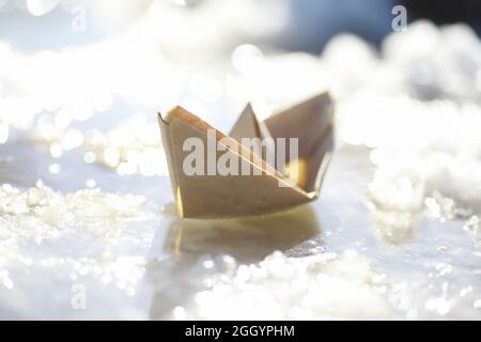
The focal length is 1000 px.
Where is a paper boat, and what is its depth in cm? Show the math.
Position in the image: (231, 148)
Edge pixels: (171, 175), (331, 145)
Size in the image = √((331 − 171)² + (175 − 145)²) = 163 px
Real size ≈ 11.0 cm
Depth = focal length × real size ÷ size in the image = 1000 × 11.0 ÷ 163 = 67.5 cm
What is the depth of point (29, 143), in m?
0.85
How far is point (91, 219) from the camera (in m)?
0.68
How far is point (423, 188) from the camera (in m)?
0.75
